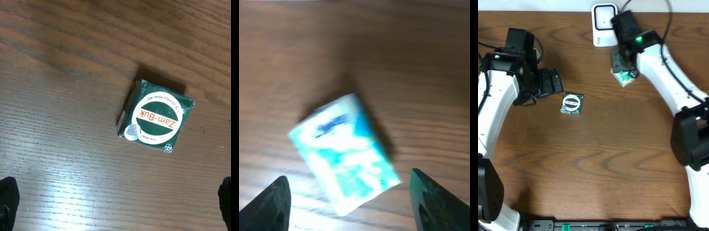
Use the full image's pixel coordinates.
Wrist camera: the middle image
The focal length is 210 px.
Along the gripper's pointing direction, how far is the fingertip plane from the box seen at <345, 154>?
Still 42 mm.
